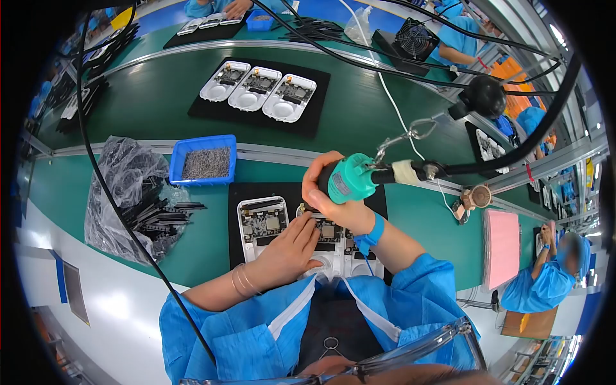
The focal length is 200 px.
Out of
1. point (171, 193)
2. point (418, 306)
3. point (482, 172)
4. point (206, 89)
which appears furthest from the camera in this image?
point (482, 172)

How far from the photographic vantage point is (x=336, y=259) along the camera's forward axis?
37.8 centimetres

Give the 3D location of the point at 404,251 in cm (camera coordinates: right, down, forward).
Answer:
(15.4, 8.0, 30.5)

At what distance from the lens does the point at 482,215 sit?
1.631 feet

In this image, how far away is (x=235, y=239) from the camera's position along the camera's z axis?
35.3cm

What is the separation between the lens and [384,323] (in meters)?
0.180

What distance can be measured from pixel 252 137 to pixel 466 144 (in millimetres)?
736

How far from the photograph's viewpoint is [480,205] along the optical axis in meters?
0.433

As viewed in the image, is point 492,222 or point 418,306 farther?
point 492,222

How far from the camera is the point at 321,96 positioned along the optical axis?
47.1 cm

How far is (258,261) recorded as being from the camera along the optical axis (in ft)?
1.019

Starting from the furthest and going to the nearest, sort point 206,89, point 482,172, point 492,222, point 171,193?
1. point 482,172
2. point 492,222
3. point 206,89
4. point 171,193

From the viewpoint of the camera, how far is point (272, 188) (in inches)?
15.43

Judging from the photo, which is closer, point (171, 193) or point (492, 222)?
point (171, 193)

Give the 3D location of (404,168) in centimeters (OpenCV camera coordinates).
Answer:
(6.5, -2.6, 12.9)

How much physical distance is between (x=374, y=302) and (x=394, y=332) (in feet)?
0.240

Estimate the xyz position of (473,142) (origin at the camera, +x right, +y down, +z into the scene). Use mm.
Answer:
(630, -242, 558)

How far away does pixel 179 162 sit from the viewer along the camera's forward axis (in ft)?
1.156

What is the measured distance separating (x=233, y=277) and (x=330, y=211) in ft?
0.662

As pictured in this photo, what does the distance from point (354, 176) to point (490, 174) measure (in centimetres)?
82.0

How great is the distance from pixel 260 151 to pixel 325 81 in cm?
28.7

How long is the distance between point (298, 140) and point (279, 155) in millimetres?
58
